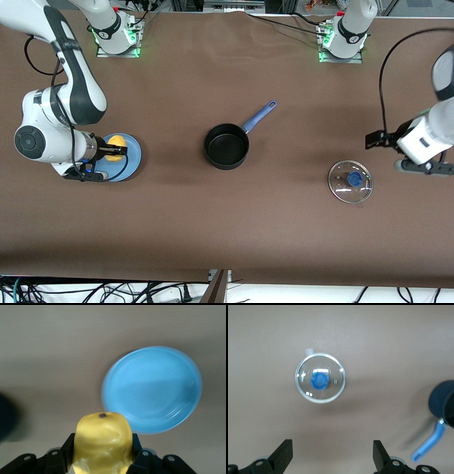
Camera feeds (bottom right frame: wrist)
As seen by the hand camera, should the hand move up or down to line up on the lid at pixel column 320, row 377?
Pointing the TCP at the lid at pixel column 320, row 377 means moving it in the image up.
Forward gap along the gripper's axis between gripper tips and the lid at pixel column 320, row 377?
The approach depth from the fingertips to the lid at pixel column 320, row 377 is about 0.280 m.
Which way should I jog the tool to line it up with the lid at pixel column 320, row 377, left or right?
Measured against the claw, the lid at pixel column 320, row 377 lies left.
